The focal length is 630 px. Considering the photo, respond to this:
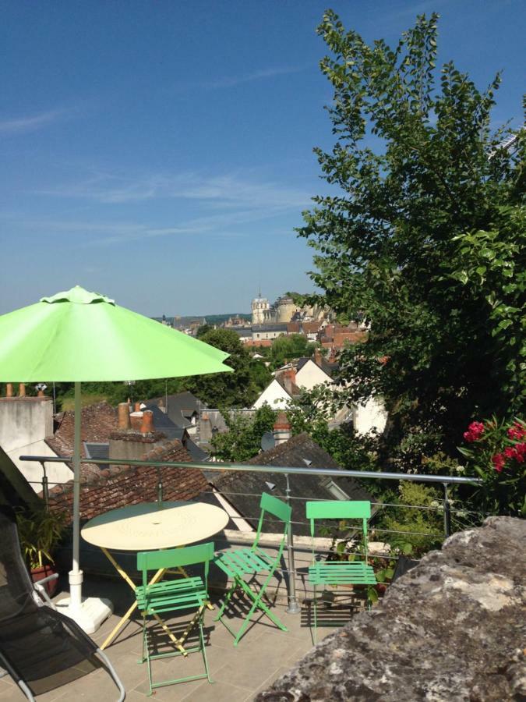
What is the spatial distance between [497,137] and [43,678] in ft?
27.1

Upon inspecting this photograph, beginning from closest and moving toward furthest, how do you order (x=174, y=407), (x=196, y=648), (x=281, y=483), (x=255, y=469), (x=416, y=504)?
(x=196, y=648), (x=255, y=469), (x=416, y=504), (x=281, y=483), (x=174, y=407)

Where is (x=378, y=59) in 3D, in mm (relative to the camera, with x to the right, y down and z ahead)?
(1494, -3771, 8164)

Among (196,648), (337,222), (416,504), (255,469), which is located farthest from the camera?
(337,222)

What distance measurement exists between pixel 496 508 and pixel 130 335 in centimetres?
262

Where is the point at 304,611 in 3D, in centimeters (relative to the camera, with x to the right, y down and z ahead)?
(30, 187, 453)

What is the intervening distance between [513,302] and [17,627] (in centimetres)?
491

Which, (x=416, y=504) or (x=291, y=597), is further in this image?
(x=416, y=504)

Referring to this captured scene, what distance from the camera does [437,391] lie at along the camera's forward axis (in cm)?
868

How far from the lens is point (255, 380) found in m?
76.0

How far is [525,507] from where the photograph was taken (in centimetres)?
340

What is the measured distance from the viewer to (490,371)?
6.98 meters

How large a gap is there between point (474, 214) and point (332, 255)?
2.12 m

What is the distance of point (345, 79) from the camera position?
8.43m

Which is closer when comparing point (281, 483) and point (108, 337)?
point (108, 337)

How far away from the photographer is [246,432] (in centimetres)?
2952

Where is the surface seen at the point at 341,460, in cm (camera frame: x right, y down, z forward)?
(211, 294, 1692)

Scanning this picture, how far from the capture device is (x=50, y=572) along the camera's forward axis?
4945mm

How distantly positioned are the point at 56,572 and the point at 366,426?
30.1m

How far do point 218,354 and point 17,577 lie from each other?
203 cm

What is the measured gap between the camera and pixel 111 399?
7438 centimetres

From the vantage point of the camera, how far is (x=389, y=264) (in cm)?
814
